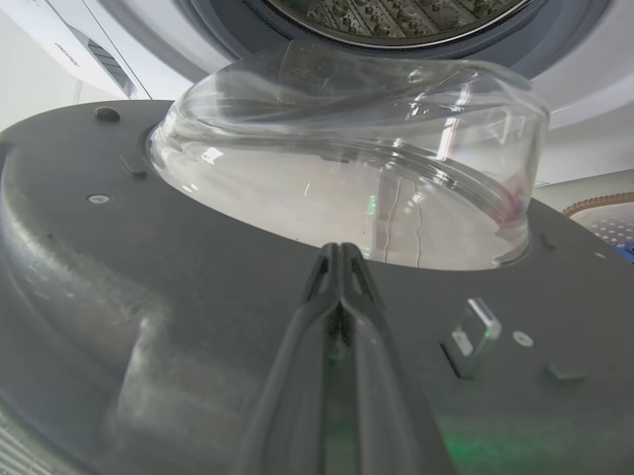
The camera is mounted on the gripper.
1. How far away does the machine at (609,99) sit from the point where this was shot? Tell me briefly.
Looks like 0.29 metres.
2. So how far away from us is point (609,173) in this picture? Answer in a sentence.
It's about 0.46 metres away.
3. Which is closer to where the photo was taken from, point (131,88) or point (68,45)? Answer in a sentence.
Pretty sure it's point (68,45).
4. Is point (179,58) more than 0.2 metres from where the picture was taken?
Yes.
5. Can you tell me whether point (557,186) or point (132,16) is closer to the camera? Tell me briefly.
Closer: point (132,16)
